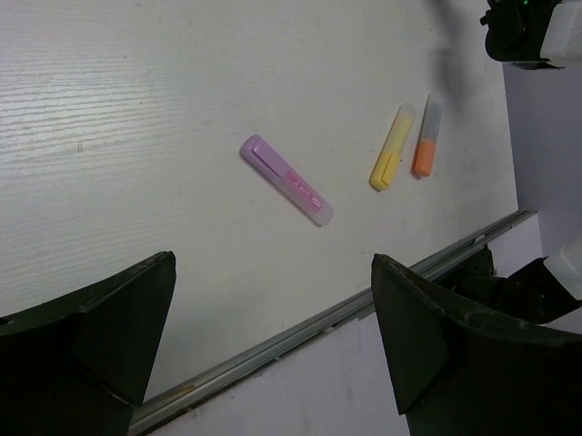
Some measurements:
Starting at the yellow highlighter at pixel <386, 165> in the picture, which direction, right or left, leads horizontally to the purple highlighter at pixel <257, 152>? left
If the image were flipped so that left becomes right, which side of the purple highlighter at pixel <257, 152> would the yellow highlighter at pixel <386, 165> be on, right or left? left
